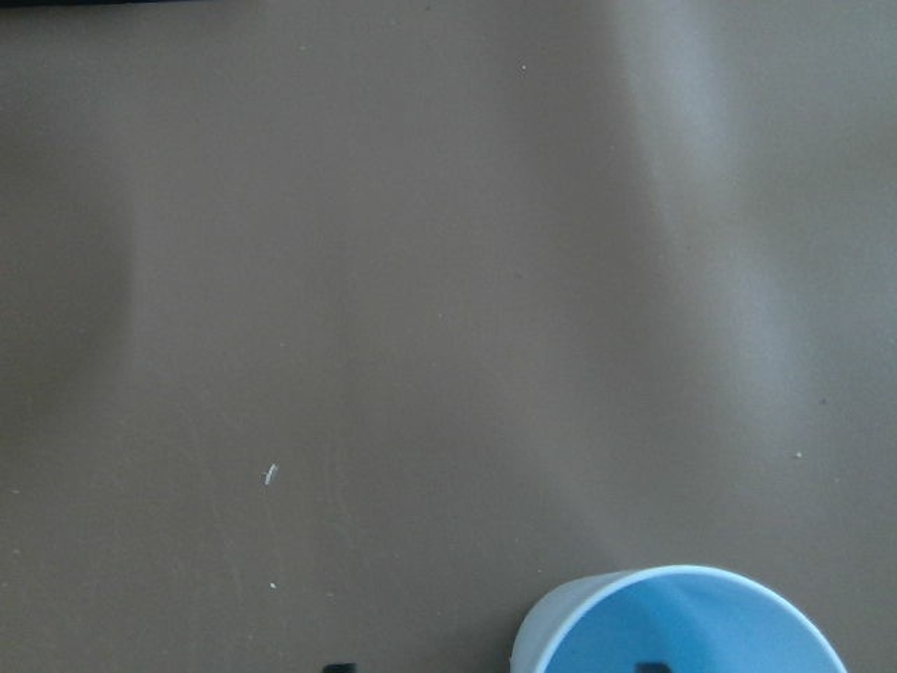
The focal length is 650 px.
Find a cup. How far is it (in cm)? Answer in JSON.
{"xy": [686, 624], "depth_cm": 22.0}
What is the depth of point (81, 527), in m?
0.221
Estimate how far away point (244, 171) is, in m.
0.259
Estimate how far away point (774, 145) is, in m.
0.276
